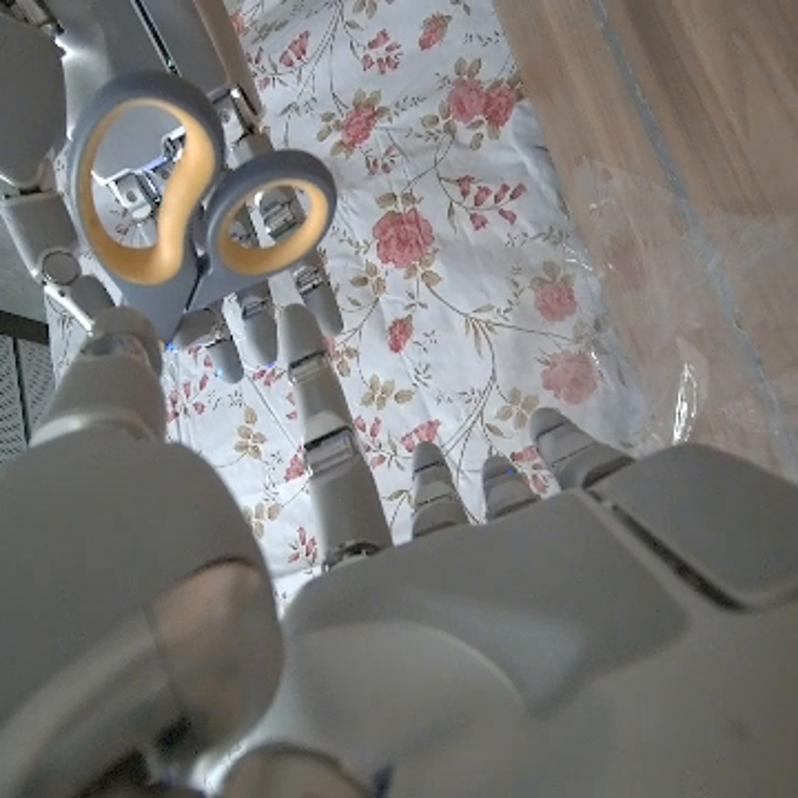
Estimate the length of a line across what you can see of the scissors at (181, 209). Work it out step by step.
Real size ≈ 6.0 cm
Endpoints: (138, 283), (223, 140)
Size in the image = sqrt((223 - 138)^2 + (283 - 140)^2) = 166 px
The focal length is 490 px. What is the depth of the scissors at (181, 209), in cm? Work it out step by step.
Distance from the camera = focal length * real size / size in the image = 490 * 6.0 / 166 = 17.7 cm
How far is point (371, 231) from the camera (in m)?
0.690
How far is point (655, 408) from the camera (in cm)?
50.1
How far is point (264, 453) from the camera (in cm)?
71.1
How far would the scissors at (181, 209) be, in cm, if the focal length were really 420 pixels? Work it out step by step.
Distance from the camera = focal length * real size / size in the image = 420 * 6.0 / 166 = 15.2 cm
